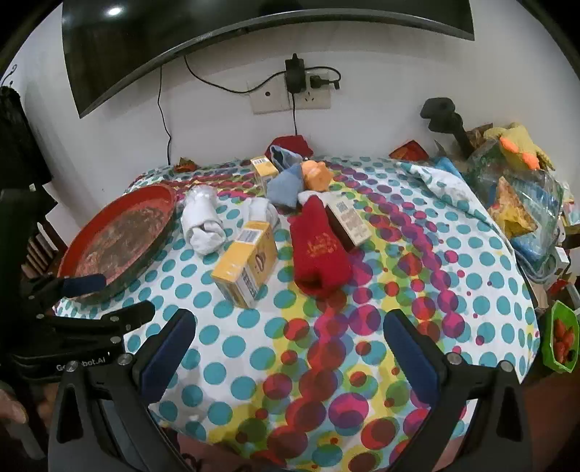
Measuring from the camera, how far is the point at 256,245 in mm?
230

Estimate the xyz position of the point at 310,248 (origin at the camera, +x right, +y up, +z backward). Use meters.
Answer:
(0.021, -0.002, -0.223)

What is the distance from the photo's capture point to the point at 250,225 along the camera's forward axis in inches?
9.97

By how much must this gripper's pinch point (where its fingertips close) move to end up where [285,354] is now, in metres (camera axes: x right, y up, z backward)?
(-0.005, -0.065, -0.064)

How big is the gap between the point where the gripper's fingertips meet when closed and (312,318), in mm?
97

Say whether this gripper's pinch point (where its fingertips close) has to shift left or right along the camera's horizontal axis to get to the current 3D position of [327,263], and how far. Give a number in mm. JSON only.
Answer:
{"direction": "right", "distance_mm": 35}

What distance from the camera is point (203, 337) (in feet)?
0.699

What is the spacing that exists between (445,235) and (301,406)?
28.3 cm

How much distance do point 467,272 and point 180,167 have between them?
66.5cm

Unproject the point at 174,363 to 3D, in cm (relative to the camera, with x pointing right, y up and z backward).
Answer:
(-5.0, -5.2, -7.9)

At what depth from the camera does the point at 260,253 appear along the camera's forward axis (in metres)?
0.241

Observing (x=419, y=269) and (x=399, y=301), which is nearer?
(x=399, y=301)

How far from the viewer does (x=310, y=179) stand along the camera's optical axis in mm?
337

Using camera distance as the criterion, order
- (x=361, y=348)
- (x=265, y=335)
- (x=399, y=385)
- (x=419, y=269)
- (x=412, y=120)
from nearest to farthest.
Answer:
1. (x=399, y=385)
2. (x=361, y=348)
3. (x=265, y=335)
4. (x=419, y=269)
5. (x=412, y=120)

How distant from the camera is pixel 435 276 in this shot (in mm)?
221

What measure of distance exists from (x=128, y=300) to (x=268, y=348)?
22.2 centimetres

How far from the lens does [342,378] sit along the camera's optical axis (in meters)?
0.168

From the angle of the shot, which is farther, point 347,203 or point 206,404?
point 347,203

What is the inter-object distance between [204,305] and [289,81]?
0.395 metres

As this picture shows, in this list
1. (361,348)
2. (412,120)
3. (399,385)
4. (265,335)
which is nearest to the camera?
(399,385)

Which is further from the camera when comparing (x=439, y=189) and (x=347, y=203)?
(x=439, y=189)

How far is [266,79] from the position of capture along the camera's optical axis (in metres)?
0.366

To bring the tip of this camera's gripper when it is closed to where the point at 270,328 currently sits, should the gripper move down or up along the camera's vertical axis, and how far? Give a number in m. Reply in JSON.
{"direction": "down", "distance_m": 0.047}

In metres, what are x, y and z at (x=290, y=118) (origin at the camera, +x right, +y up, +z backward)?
(0.003, 0.278, -0.429)

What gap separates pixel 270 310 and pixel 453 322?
19.9cm

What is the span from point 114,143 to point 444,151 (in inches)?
36.95

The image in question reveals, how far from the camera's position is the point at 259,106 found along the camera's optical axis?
1.360ft
